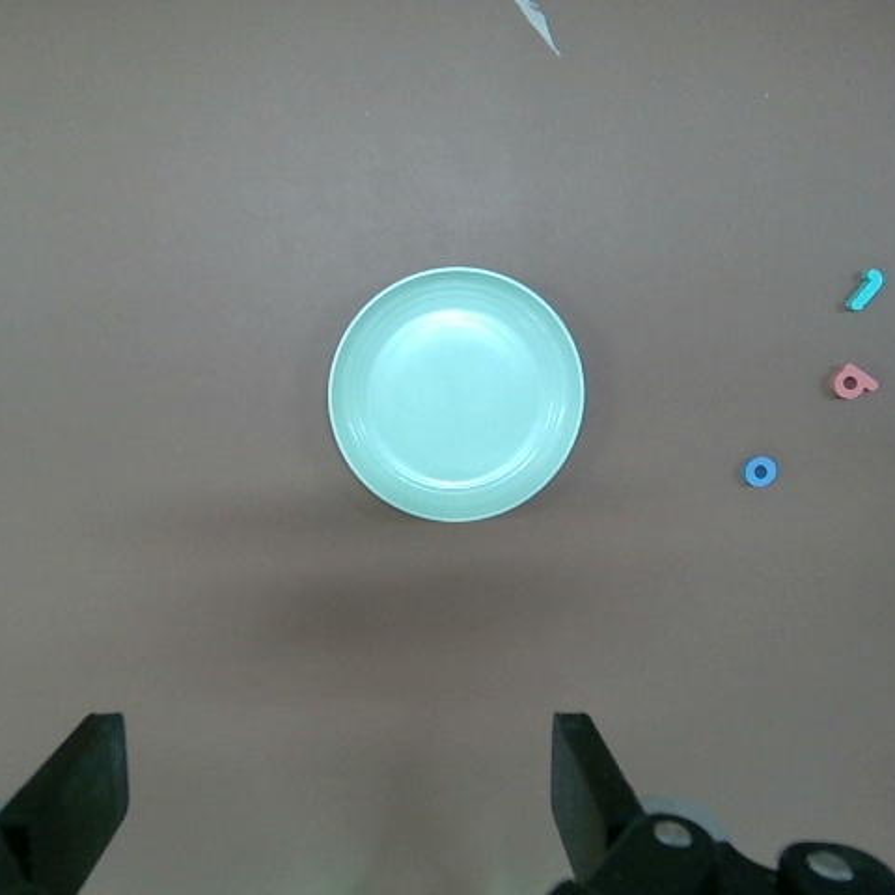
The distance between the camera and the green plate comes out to 57.6 centimetres.
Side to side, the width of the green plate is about 19.7 centimetres.
